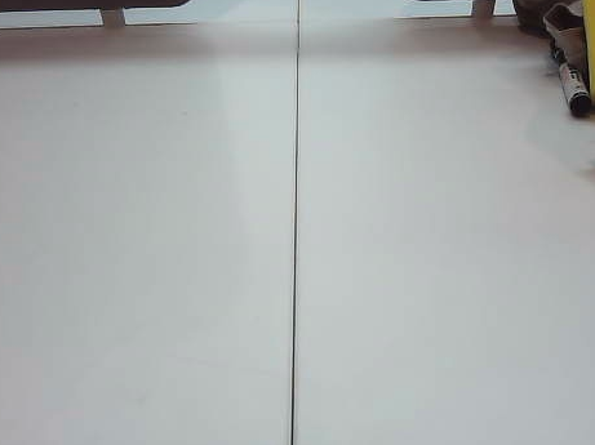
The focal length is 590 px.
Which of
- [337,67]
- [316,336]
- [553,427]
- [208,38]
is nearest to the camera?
[553,427]

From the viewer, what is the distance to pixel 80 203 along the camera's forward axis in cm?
37.7

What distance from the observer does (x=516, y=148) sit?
0.415 metres

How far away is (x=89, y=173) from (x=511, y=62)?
386 mm

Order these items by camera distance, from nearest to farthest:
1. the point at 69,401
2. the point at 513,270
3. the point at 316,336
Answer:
1. the point at 69,401
2. the point at 316,336
3. the point at 513,270

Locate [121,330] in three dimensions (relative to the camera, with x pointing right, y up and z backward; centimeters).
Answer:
(-8.4, -5.2, -28.3)

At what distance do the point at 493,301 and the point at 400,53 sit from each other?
1.152ft

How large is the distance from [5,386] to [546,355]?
0.240 meters

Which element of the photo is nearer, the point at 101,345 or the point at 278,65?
the point at 101,345

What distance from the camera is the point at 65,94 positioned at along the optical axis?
51.6 cm

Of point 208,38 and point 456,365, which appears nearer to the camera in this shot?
point 456,365

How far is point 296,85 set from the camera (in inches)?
20.50

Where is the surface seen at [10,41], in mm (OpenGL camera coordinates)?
(-298, 187, -636)

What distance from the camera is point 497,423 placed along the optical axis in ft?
0.759

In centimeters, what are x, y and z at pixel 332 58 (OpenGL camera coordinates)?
(3.4, 15.7, -57.2)

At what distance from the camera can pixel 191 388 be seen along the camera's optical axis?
9.94 inches

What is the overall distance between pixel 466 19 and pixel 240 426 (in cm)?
55.8

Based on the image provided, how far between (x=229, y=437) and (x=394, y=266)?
0.131m

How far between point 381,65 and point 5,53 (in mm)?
372

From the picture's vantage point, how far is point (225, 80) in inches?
21.01

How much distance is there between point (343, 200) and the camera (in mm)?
369

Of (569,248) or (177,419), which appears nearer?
(177,419)

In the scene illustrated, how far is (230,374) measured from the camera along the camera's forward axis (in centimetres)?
25.8
